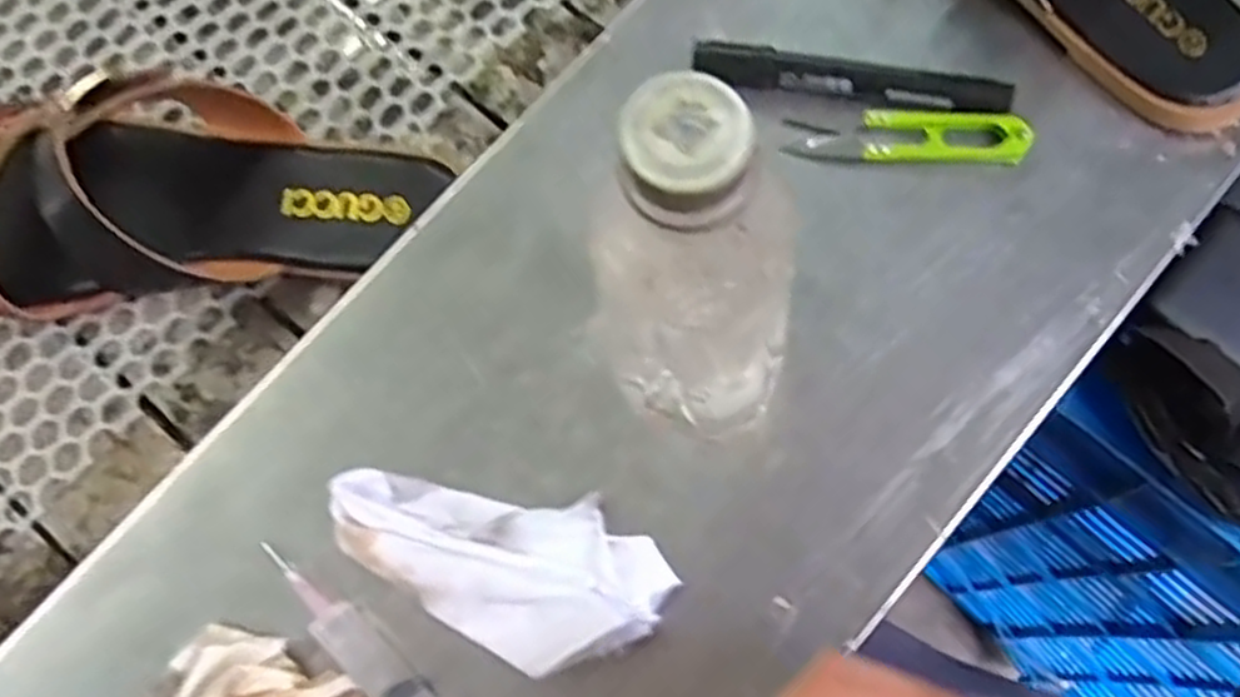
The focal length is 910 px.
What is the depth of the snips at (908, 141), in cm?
38.1
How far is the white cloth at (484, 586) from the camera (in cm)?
34.3
